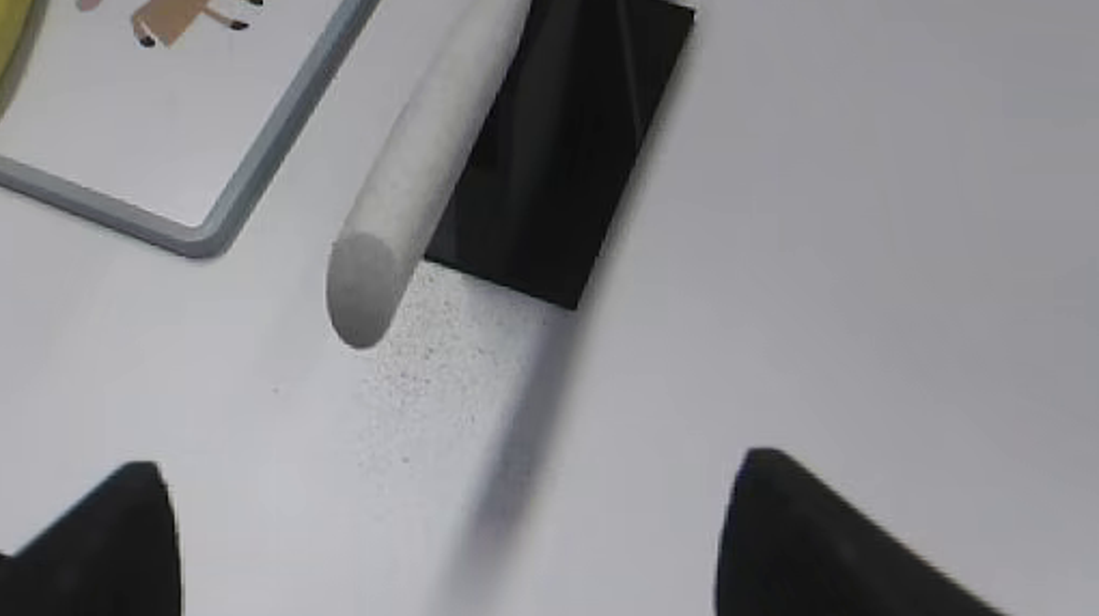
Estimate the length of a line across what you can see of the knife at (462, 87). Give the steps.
Physical size ~ 2.0 cm
Edge pixels: (428, 71), (493, 102)
Apparent size = sqrt((493 - 428)**2 + (102 - 71)**2) = 72 px
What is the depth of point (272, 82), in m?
0.44
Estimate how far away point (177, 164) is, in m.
0.42
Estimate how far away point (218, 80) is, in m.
0.44
